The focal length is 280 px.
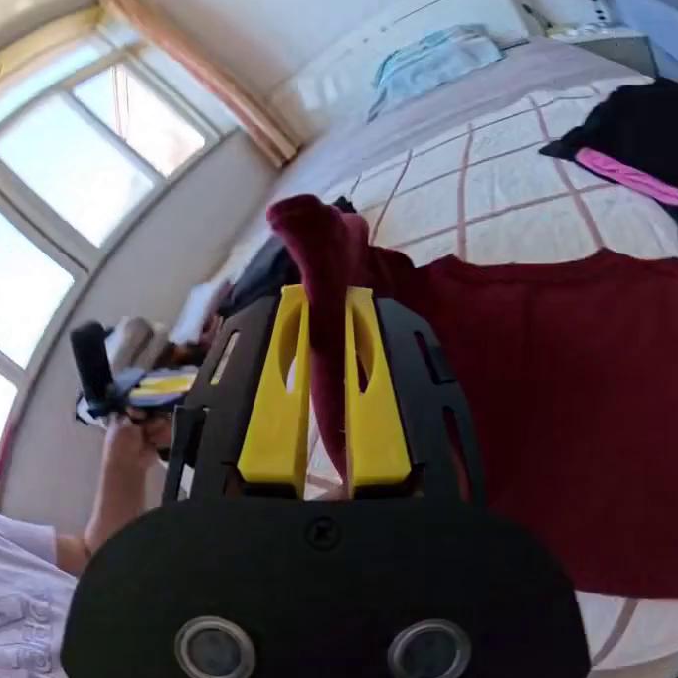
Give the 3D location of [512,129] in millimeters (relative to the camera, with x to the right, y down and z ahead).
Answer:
(343, -397, 381)

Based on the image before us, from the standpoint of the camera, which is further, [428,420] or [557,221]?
[557,221]

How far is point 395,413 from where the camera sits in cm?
7.4

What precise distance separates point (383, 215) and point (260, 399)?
1.648 feet

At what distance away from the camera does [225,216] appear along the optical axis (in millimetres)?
1395

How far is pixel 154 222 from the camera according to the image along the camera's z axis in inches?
44.20

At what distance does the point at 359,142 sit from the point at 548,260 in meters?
1.013

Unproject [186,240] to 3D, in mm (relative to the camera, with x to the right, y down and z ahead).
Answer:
(-782, -500, 1234)

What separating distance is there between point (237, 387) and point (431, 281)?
26.7cm

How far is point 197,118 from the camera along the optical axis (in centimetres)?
140.8

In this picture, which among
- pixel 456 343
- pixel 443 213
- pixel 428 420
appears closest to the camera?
pixel 428 420

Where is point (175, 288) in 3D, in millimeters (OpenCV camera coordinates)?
(-784, -234, 1176)

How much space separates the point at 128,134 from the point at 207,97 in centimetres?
59.6

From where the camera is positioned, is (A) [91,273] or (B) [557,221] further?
(A) [91,273]

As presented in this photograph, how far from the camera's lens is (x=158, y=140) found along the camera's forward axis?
50.19 inches

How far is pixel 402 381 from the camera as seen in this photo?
0.265 ft

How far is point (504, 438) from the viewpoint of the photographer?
171 millimetres

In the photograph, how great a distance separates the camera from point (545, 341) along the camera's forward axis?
19.0 centimetres

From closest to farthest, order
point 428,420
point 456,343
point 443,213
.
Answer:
point 428,420
point 456,343
point 443,213

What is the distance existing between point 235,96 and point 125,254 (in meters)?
1.200

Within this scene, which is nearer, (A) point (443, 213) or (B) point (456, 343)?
(B) point (456, 343)

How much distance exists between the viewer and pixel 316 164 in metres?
1.169

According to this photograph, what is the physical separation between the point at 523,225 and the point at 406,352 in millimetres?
310
